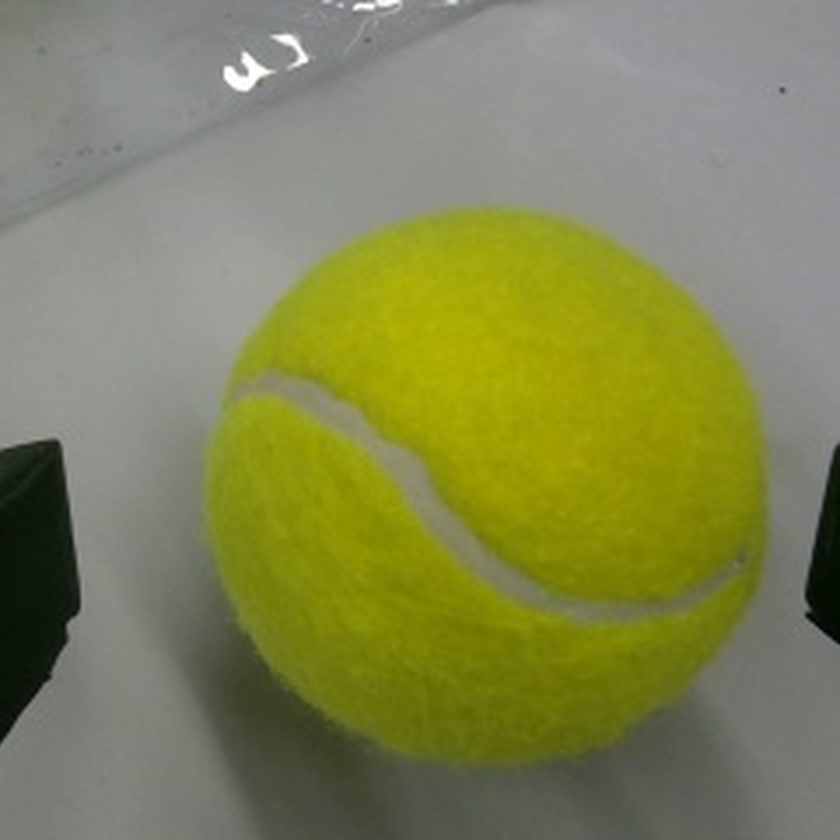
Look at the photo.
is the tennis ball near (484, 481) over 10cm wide no
